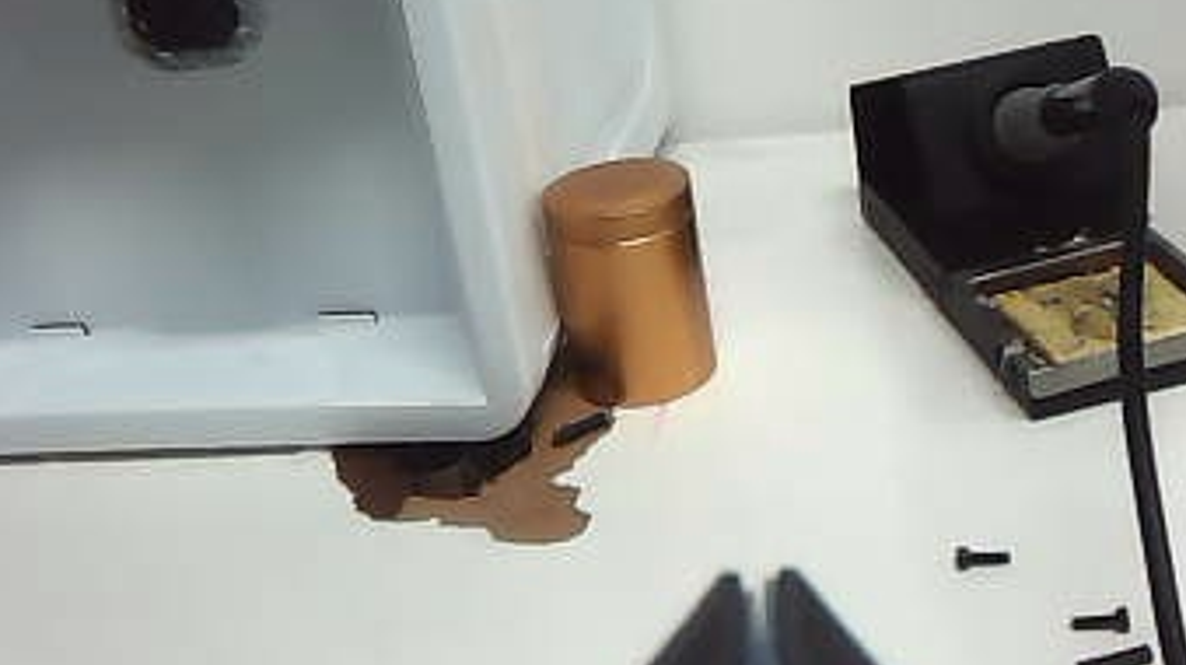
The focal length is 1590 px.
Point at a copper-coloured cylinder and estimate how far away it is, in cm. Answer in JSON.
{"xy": [620, 218], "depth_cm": 46.2}
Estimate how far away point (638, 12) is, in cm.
61.1
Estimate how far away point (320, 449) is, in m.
0.484
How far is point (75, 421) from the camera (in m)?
0.494
